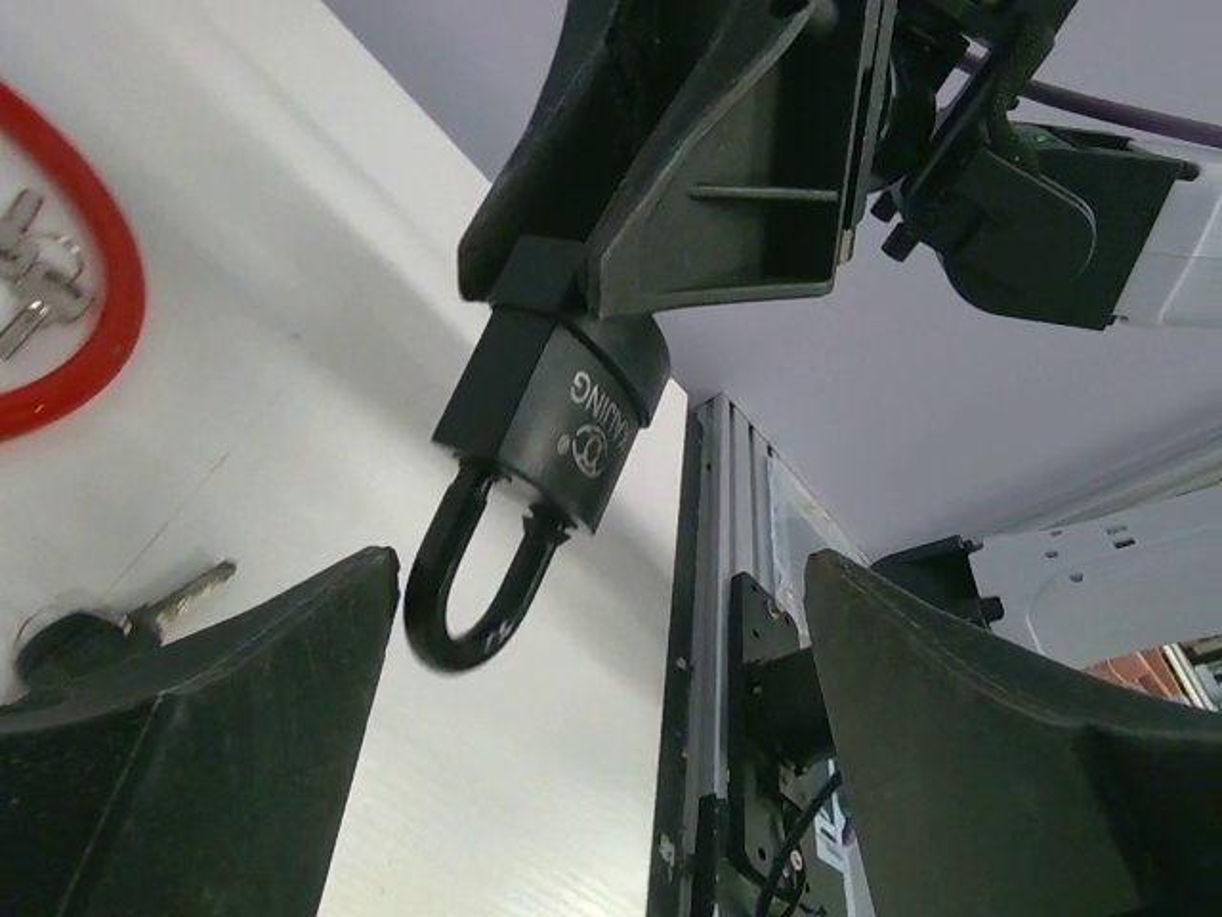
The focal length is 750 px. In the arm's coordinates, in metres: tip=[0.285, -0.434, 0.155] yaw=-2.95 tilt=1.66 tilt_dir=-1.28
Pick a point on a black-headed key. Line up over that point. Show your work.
Black-headed key: at (84, 629)
Where the gripper would land: (517, 609)
Error right in the image ≈ -0.057 m
Error up in the image ≈ 0.016 m (measured parallel to the ground, though from here the point appears below the landing spot)
Image right, in the arm's axes = (cos(yaw), sin(yaw)) = (cos(-2.95), sin(-2.95)) = (-0.982, -0.190)
Image up, in the arm's axes = (-sin(yaw), cos(yaw)) = (0.190, -0.982)
Move = error right * image right + error up * image up = -0.057 * (-0.982, -0.190) + 0.016 * (0.190, -0.982) = (0.059, -0.005) m
Goal = tip + move = (0.285, -0.434) + (0.059, -0.005) = (0.344, -0.439) m
Length of the move = sqrt(0.059^2 + (-0.005)^2) = 0.059 m
Lined up before the move (within 0.02 m)? 0.059 >= 0.02, so no
